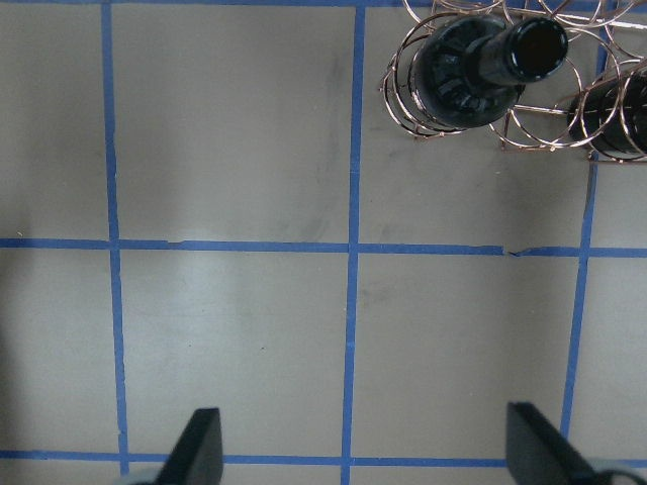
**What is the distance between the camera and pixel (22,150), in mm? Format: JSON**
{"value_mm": 463}

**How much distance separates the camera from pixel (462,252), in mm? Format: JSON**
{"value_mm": 479}

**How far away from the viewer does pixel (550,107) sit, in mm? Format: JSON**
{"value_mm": 457}

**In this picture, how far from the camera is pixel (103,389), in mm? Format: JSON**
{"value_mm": 501}

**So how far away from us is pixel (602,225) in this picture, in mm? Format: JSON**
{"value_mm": 475}

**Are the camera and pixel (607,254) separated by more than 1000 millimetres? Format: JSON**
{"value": false}

